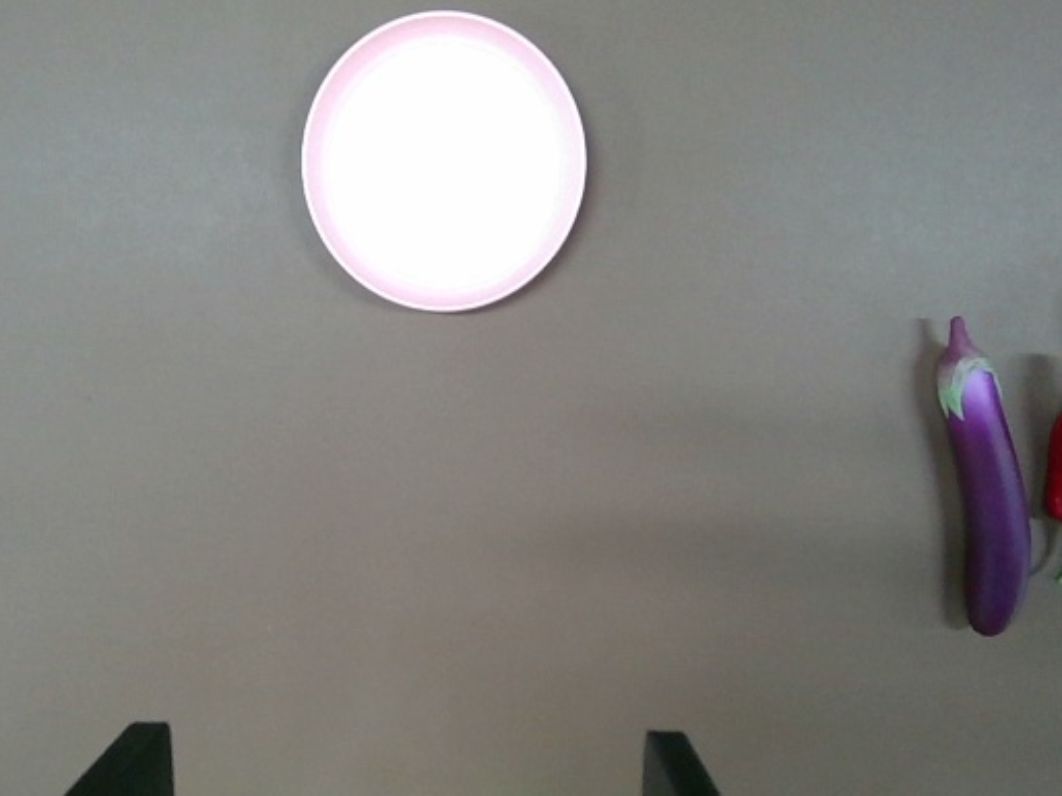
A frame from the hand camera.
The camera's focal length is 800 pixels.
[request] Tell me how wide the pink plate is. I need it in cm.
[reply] Best guess: 19.8 centimetres.
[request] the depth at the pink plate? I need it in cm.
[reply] The depth is 56.7 centimetres.
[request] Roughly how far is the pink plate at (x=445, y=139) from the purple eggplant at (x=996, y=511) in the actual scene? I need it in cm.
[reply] My estimate is 49.1 centimetres.
